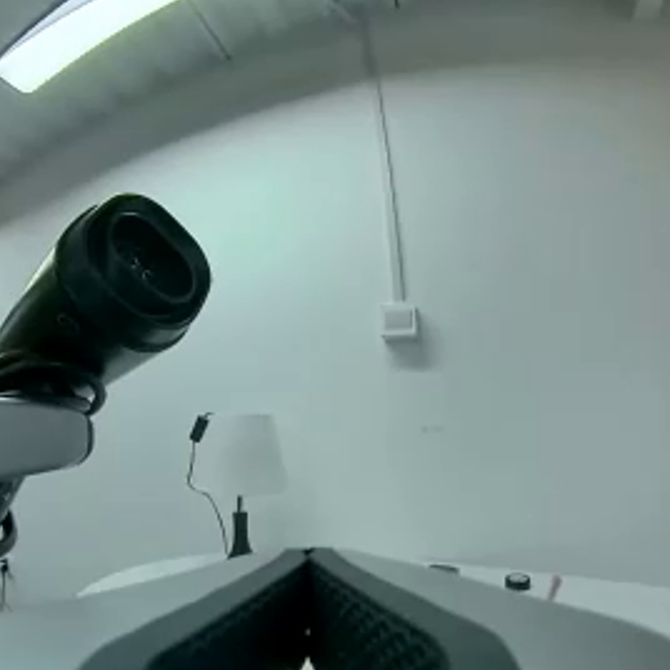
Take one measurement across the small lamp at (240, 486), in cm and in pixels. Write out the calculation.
Actual size ≈ 17.5 cm
Opposite edges: (201, 486), (283, 486)
Size in the image = 283 - 201 = 82 px
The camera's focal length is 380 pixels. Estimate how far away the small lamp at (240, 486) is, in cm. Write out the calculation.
Depth = focal length · actual size / size in the image = 380 · 17.5 / 82 = 81.1 cm
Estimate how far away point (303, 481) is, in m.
0.943
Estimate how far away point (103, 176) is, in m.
1.538
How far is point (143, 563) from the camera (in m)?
1.083
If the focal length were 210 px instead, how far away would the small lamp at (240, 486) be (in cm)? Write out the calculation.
Depth = focal length · actual size / size in the image = 210 · 17.5 / 82 = 44.8 cm
